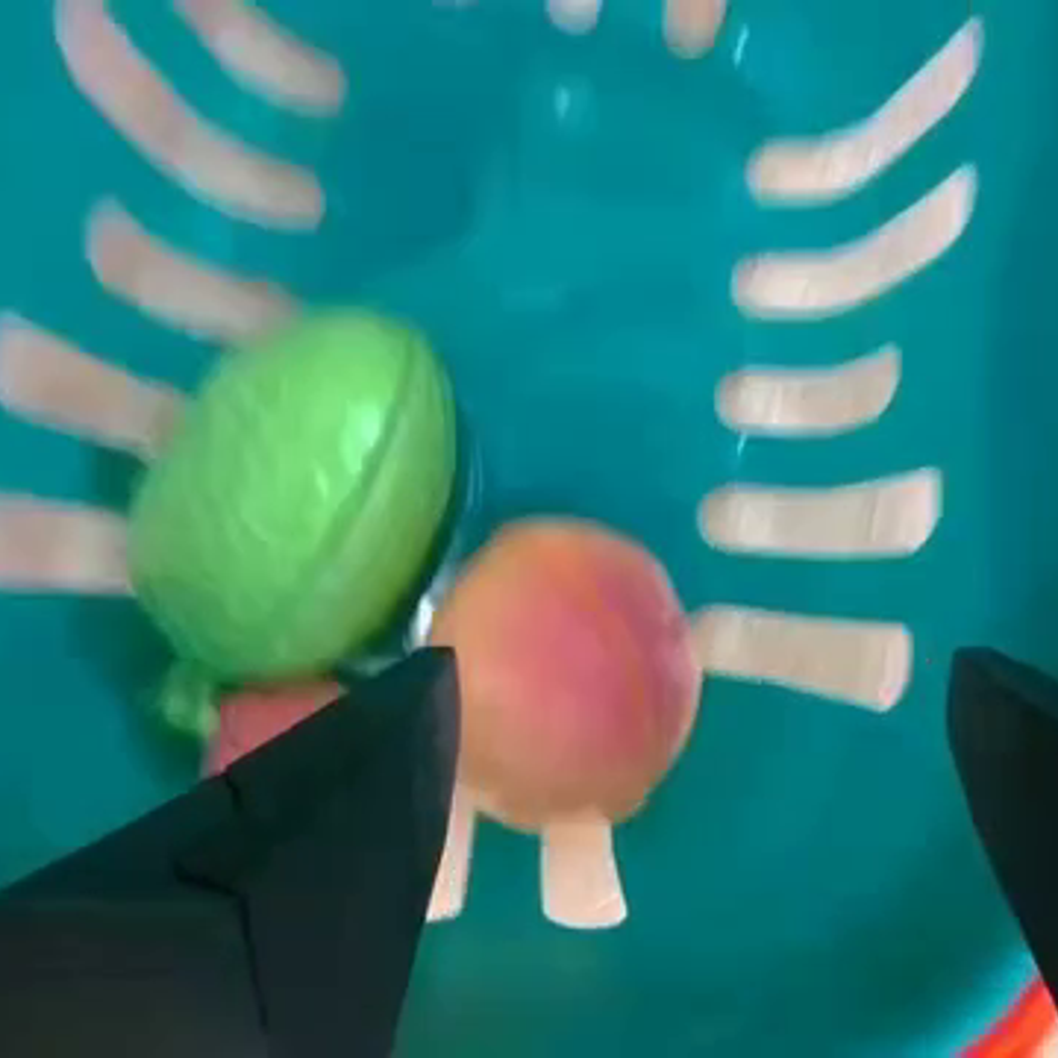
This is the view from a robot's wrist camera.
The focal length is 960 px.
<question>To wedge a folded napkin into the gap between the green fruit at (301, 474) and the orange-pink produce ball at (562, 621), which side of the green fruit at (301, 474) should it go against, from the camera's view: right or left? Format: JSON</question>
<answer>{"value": "right"}</answer>
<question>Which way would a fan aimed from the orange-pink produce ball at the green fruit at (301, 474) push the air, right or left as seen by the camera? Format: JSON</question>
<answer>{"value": "left"}</answer>
